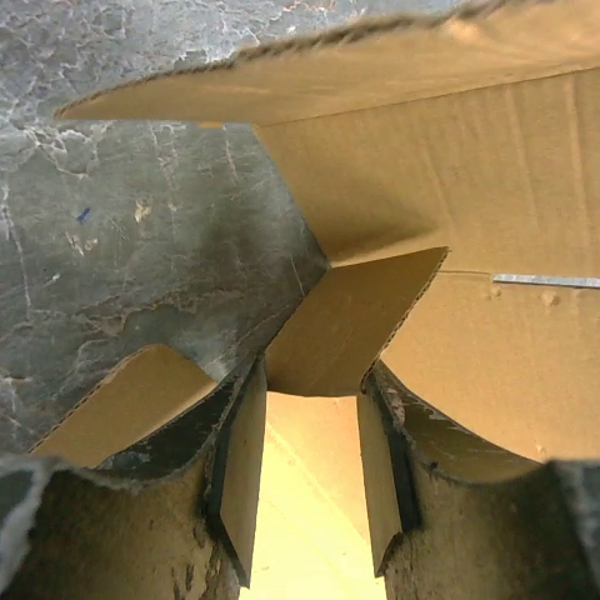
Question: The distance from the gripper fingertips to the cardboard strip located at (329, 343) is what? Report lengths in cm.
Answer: 0.9 centimeters.

